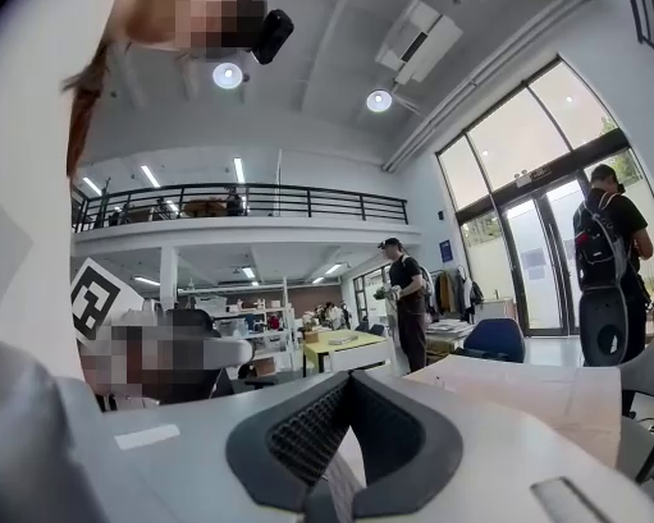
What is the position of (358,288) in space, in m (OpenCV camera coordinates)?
(1.167, 0.986, 6.976)

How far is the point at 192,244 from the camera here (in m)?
3.145

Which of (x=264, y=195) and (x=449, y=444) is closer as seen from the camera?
(x=449, y=444)

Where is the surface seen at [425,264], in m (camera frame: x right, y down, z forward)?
(2.387, 0.036, 4.327)

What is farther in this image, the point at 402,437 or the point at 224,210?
the point at 224,210

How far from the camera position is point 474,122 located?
9.839 feet

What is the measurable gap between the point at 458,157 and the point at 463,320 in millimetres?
3610

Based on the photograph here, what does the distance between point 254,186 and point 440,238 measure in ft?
13.773

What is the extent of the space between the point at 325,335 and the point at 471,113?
5.019m

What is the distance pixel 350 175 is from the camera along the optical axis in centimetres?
484.0

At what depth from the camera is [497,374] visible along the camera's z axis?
0.461 meters

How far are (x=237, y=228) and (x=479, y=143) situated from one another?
5115mm

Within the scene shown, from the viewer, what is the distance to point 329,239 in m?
3.853

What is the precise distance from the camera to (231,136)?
4.163 meters

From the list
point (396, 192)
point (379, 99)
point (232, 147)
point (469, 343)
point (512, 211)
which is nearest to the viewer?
point (469, 343)

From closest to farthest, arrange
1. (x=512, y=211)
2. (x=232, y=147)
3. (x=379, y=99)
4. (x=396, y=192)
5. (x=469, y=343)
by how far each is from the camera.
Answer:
(x=469, y=343)
(x=512, y=211)
(x=379, y=99)
(x=232, y=147)
(x=396, y=192)

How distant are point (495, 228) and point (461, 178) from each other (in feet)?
4.699

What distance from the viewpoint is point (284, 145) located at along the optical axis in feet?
14.714

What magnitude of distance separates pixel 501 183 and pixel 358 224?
2980 millimetres

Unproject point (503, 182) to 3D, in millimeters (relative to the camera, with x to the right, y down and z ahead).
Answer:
(3215, -1579, 2629)

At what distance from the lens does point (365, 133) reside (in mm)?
5116

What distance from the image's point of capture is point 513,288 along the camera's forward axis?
2498 millimetres

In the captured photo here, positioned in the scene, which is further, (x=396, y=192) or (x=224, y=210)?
(x=396, y=192)
